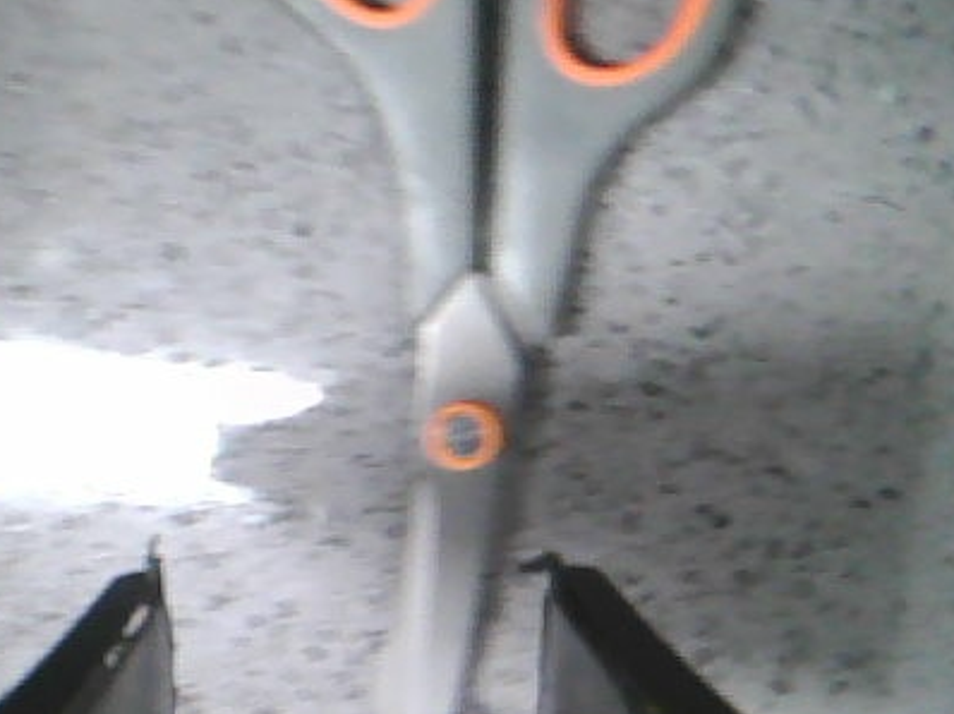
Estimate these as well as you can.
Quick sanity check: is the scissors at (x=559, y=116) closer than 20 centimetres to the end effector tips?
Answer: yes
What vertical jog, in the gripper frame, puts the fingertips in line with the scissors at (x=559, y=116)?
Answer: up by 4.1 centimetres
